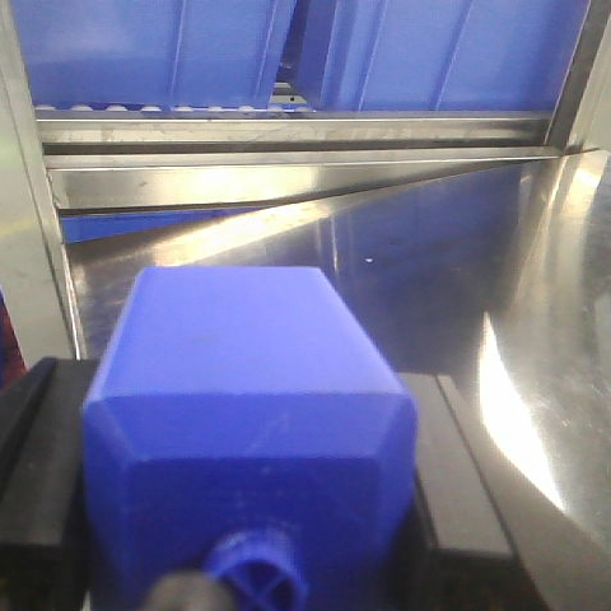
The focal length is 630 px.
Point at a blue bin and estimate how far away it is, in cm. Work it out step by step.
Location: (374, 54)
Edge pixels: (299, 55), (572, 55)
Size in pixels = 572 - 299 = 273 px
True size ≈ 28.8 cm
Depth = focal length · true size / size in pixels = 630 · 28.8 / 273 = 66.5 cm
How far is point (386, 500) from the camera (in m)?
0.081
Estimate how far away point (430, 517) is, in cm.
8.0
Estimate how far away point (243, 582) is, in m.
0.072
